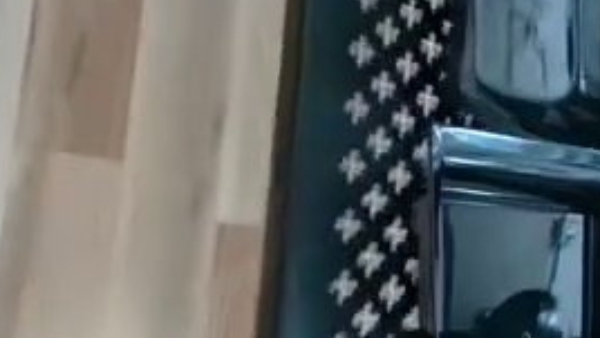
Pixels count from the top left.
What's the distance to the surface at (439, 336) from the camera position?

Its depth is about 100 millimeters.

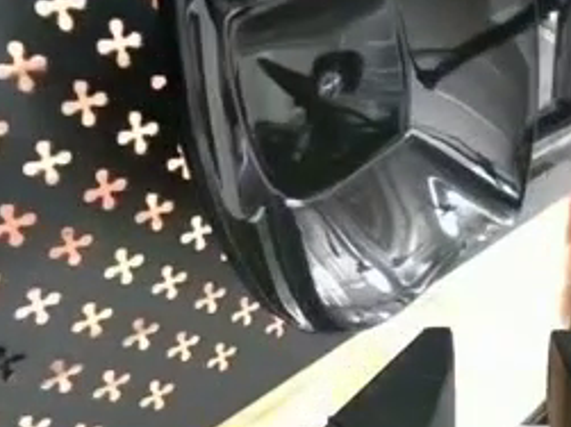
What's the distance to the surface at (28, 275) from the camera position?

Its depth is about 135 millimeters.

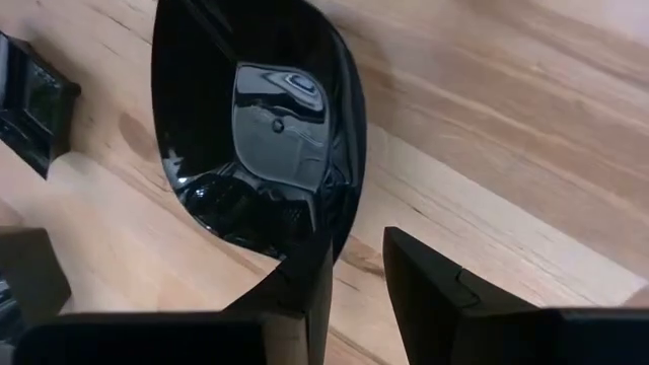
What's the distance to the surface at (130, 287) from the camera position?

Its depth is about 209 millimeters.

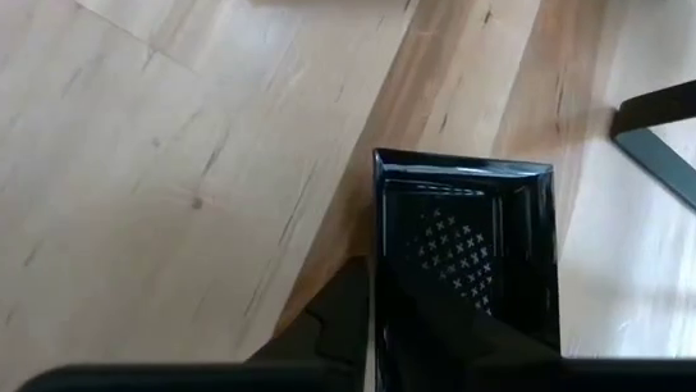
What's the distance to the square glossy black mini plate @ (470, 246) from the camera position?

Its depth is about 126 millimeters.

